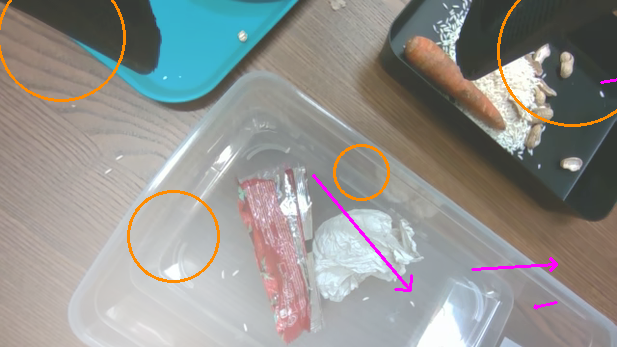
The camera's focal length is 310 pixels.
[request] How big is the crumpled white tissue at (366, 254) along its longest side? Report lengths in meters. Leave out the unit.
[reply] 0.086
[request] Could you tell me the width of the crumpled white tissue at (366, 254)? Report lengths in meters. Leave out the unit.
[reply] 0.054
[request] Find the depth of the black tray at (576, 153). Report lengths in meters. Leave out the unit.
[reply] 0.331
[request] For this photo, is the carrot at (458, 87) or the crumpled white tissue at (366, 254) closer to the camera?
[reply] crumpled white tissue
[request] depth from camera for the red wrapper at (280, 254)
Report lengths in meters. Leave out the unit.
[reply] 0.238
